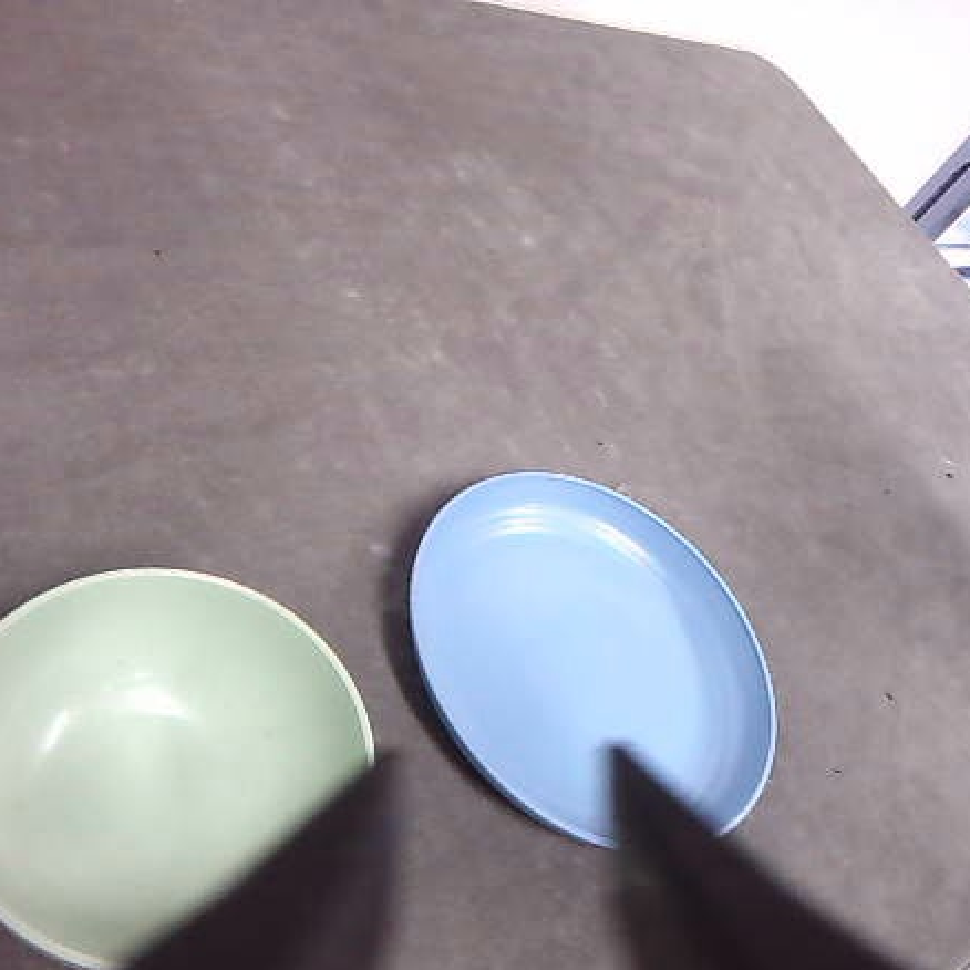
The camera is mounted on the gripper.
Q: Suppose the image is cut down the middle and the two halves trade places. Would the green bowl located at x=147, y=725 then sit in the right-hand half?
A: no
B: yes
A: B
Q: If you stood in front of the camera looking at it, would the green bowl located at x=147, y=725 be on your right?
A: yes
B: no
A: A
